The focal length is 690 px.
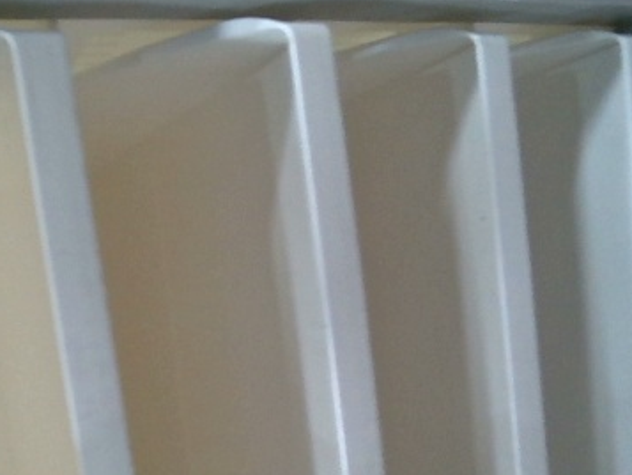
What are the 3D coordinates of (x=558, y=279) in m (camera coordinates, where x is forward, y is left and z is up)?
(0.275, -0.093, -0.017)

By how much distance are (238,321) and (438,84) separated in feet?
0.330

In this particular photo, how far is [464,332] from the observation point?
0.770 ft

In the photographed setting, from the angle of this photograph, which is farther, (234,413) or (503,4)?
(234,413)

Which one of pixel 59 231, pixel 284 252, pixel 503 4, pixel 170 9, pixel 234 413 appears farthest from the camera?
pixel 234 413

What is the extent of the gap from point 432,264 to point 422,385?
0.045m

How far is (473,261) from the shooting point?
22.9cm

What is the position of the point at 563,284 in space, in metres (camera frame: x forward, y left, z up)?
(0.275, -0.095, -0.019)

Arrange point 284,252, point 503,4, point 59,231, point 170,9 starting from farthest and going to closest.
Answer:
point 503,4
point 284,252
point 170,9
point 59,231

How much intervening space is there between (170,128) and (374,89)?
3.04 inches

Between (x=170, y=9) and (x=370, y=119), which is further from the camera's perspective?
(x=370, y=119)

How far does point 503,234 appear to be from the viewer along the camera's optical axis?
22.0 cm

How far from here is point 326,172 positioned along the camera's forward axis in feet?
0.588

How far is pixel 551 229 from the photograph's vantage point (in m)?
0.272

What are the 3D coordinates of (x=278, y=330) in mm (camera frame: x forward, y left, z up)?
(202, 11, -28)

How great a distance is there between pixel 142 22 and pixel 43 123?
4.0 centimetres

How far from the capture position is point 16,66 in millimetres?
145

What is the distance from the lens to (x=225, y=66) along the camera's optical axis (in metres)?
0.196

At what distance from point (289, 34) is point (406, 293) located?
11.1 cm

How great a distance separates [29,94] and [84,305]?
47 millimetres

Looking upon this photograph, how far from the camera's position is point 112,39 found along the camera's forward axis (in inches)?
6.93

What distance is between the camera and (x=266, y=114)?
0.633ft

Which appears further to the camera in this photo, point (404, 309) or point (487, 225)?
point (404, 309)
